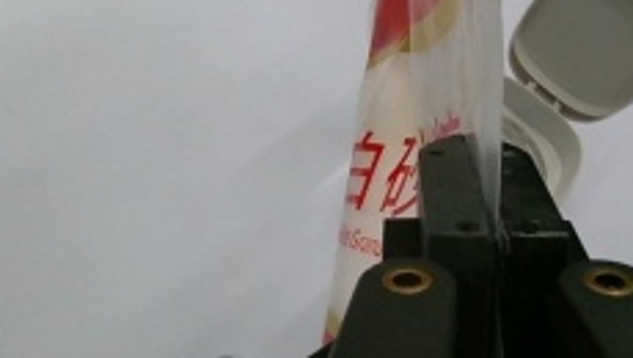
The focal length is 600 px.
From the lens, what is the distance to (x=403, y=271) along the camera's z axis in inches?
3.02

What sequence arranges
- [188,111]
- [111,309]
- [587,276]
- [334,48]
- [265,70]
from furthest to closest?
1. [334,48]
2. [265,70]
3. [188,111]
4. [111,309]
5. [587,276]

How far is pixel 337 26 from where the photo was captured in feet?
1.45

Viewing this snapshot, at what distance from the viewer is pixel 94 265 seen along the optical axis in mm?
306

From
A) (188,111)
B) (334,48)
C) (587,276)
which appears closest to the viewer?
(587,276)

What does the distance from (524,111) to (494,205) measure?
248 mm

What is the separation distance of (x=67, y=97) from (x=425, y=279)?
12.47 inches

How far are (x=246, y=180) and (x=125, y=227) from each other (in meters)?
0.07

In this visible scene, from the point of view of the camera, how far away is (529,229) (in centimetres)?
8.1

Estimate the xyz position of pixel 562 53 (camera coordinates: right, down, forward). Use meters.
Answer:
(0.130, -0.066, 0.300)

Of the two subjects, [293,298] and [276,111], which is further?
[276,111]

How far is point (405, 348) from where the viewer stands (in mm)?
63

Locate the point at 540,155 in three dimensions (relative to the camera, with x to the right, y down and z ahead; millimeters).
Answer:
(123, -13, 314)

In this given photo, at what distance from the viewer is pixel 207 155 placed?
355 millimetres

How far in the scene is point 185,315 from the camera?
12.01 inches

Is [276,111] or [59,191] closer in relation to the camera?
[59,191]

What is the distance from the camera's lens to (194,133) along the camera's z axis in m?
0.36

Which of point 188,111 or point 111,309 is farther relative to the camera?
point 188,111

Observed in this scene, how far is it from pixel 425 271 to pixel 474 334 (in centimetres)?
1.4

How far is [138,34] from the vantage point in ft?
1.27

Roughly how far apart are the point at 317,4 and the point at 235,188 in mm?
173

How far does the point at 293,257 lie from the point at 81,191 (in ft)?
0.37

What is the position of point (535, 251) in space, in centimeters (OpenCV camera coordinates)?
(3.0, 1.0, 8.0)
